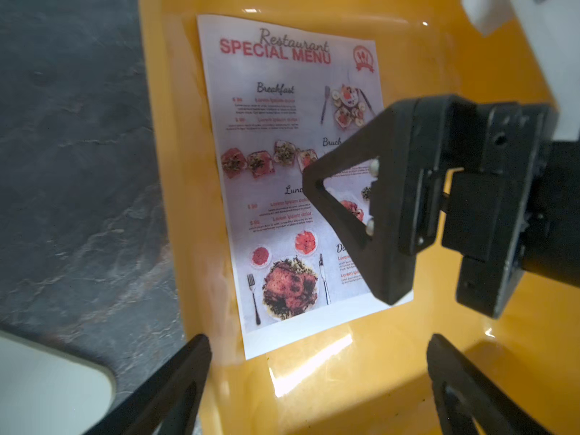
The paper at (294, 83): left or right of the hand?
Left for the paper at (294, 83).
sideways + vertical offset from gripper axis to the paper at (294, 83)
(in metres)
To center the paper at (294, 83) on the tool axis, the gripper moves 0.016 metres to the left and 0.085 metres up.
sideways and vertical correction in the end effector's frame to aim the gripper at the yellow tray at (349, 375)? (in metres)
The gripper should go 0.027 metres to the right and 0.103 metres down.
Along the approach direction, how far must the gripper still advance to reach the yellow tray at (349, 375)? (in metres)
0.052 metres.
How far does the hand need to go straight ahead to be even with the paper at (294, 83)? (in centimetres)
Around 14.3 centimetres to go.
